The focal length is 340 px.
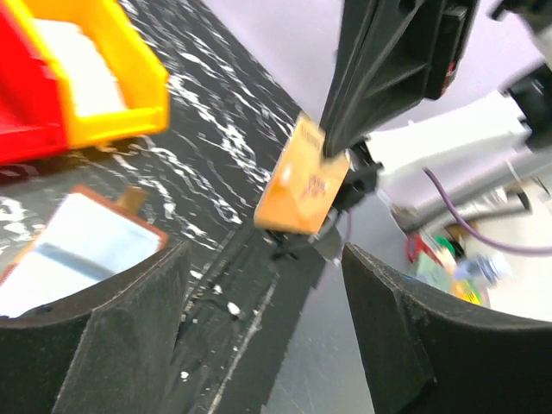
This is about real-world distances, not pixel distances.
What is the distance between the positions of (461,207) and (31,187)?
2.503ft

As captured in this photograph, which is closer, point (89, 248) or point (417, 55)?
point (417, 55)

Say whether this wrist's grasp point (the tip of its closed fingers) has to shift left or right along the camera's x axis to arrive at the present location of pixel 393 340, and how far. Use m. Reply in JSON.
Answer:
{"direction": "right", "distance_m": 0.034}

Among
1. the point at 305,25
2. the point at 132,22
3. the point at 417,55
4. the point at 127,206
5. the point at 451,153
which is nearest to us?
the point at 417,55

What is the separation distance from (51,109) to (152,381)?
0.287 meters

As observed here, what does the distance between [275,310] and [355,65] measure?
1.065ft

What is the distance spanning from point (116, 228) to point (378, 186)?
33.3cm

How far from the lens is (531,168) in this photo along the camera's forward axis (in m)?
0.628

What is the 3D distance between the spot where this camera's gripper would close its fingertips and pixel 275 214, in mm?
28

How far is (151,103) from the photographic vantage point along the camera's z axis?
394mm

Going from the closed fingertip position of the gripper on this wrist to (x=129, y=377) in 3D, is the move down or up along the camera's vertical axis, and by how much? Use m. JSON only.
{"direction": "down", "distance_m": 0.023}

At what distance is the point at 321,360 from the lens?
1.428ft

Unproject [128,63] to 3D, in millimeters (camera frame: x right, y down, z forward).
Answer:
(-164, -171, 391)

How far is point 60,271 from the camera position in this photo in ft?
0.918

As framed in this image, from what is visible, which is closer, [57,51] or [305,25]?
[57,51]

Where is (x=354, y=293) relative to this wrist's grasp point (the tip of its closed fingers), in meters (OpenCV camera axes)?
(0.033, 0.013, -0.025)

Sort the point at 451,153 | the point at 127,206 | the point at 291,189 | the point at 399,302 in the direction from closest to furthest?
the point at 399,302 → the point at 291,189 → the point at 127,206 → the point at 451,153

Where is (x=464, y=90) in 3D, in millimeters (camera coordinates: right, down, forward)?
(368, -224, 631)

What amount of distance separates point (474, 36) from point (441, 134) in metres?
0.282

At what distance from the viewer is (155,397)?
103 mm

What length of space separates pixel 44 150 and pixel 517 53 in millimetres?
717

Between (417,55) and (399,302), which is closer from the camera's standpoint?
(399,302)

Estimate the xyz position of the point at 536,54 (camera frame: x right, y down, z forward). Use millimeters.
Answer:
(451, -262, 564)

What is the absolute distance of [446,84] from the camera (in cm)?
20.3

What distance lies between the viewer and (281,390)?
37.7cm

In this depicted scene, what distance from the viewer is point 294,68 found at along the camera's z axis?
0.711 m

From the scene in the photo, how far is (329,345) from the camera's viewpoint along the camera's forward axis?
457 millimetres
